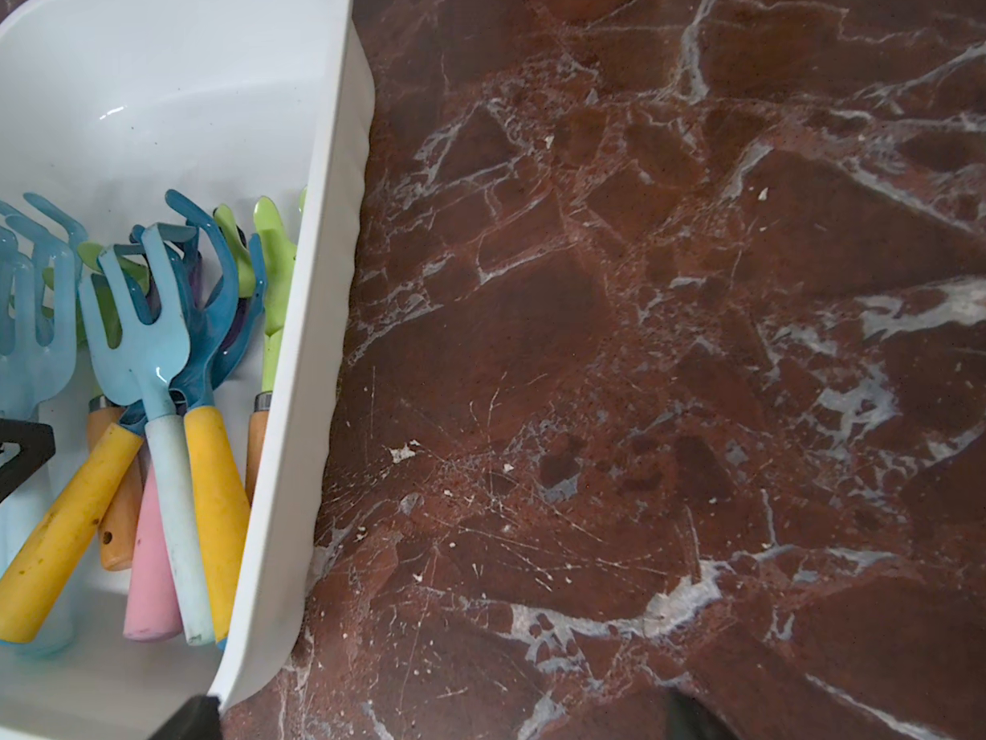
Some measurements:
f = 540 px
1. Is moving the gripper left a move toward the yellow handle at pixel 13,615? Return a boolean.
true
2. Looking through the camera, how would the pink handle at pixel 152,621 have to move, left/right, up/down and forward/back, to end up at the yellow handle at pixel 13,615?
58 millimeters left, 6 millimeters up, 9 millimeters back
